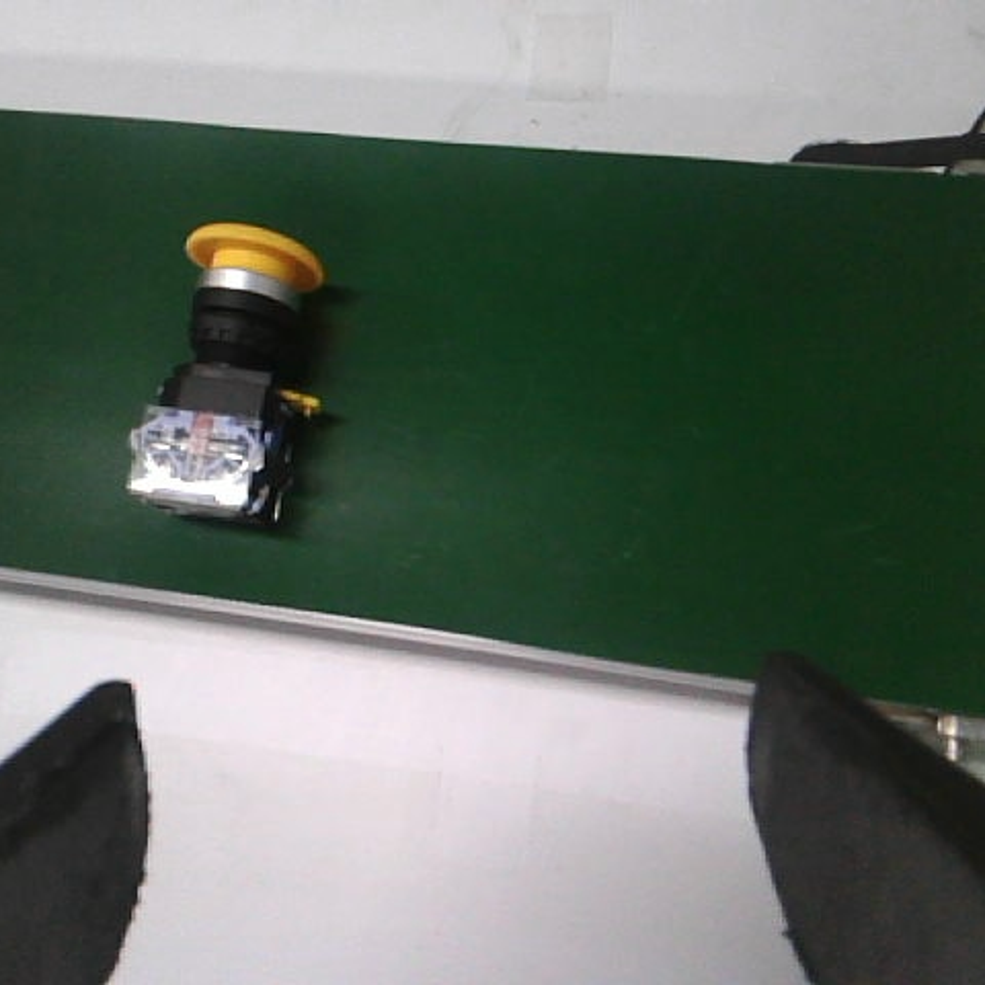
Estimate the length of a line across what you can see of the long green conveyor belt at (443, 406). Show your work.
Physical size: about 14.1 cm
Edges: (429, 624), (461, 147)
Apparent size = sqrt((461 - 429)^2 + (624 - 147)^2) = 478 px
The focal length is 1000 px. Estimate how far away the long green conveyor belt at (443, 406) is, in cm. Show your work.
Distance from the camera = focal length * physical size / apparent size = 1000 * 14.1 / 478 = 29.5 cm
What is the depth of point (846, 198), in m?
0.284
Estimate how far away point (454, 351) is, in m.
0.284
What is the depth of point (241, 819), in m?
0.322
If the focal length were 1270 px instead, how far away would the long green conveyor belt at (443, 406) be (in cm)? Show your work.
Distance from the camera = focal length * physical size / apparent size = 1270 * 14.1 / 478 = 37.5 cm
